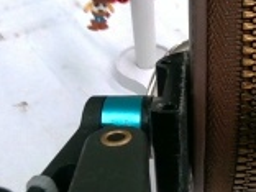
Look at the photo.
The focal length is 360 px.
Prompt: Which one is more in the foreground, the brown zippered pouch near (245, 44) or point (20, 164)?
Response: It's the brown zippered pouch near (245, 44).

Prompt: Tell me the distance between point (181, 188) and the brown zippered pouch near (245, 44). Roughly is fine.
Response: The distance is about 4 cm.

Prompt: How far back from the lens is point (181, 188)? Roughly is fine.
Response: It's roughly 9 cm from the lens.

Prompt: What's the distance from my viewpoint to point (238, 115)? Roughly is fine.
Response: Around 9 cm.

